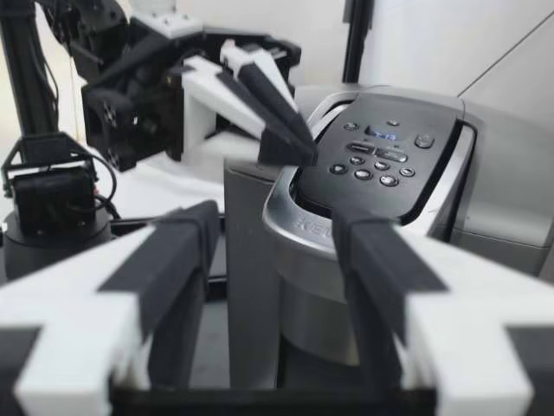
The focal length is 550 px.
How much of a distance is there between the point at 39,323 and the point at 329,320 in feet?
0.94

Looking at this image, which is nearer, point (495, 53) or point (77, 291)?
point (77, 291)

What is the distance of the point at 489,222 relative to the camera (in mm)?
364

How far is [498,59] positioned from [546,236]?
1.229 feet

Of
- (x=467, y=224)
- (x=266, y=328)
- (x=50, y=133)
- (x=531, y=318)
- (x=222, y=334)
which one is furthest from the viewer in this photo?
(x=222, y=334)

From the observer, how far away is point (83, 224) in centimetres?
64.8

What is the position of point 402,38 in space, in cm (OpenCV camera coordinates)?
(16.4, -22.8, 70.8)

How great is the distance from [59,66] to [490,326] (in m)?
1.05

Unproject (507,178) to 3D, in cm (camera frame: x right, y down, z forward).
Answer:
(16.3, -2.6, 38.5)

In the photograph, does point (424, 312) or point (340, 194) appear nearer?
point (424, 312)

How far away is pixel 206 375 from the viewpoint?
1.947ft

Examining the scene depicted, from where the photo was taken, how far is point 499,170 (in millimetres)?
389

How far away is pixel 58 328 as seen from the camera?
64 millimetres

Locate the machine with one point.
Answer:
(381, 173)

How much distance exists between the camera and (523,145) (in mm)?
415

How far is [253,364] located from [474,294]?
44.2 centimetres

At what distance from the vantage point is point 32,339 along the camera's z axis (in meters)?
0.06

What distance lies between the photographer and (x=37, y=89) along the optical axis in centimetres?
53.9
